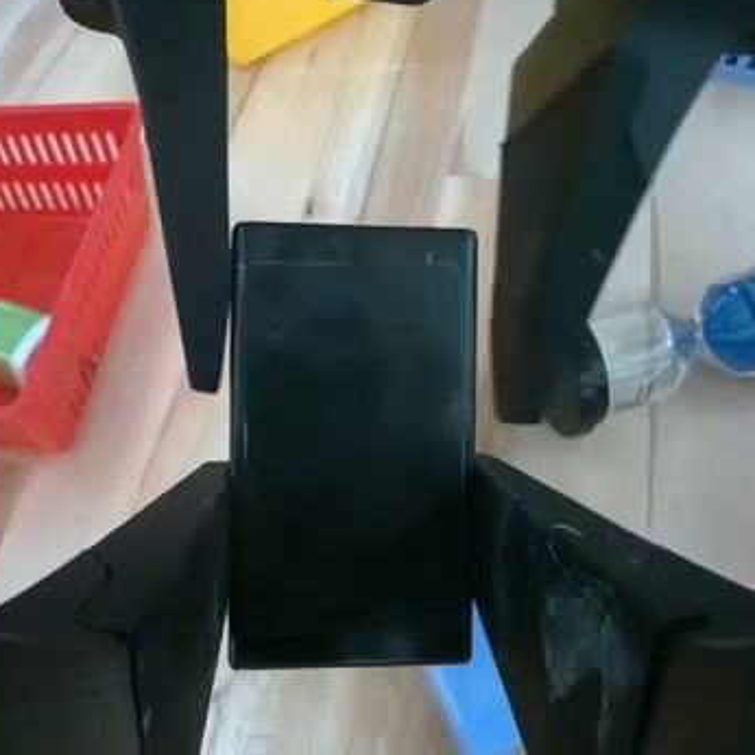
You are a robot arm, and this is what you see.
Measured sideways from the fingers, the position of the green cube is 119 mm to the left.
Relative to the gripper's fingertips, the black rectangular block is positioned 2 mm to the left, 18 mm up and 8 mm back.
